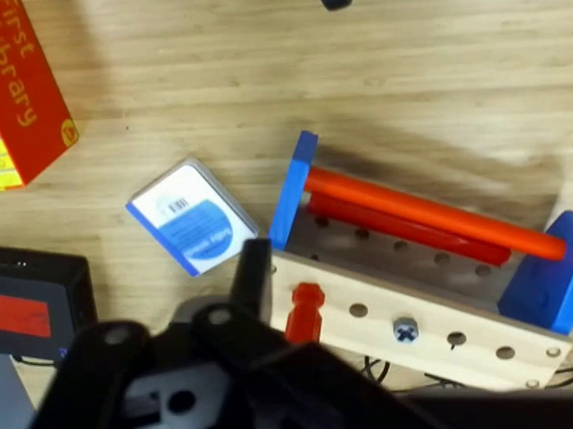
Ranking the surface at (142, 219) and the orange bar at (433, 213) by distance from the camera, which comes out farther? The surface at (142, 219).
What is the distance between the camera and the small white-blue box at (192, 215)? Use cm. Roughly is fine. Roughly 55 centimetres.
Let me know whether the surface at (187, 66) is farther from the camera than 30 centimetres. Yes.
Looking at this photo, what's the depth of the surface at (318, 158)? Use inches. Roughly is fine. Roughly 20 inches.
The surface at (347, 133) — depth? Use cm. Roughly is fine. Roughly 50 centimetres.
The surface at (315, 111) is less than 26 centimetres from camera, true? No.
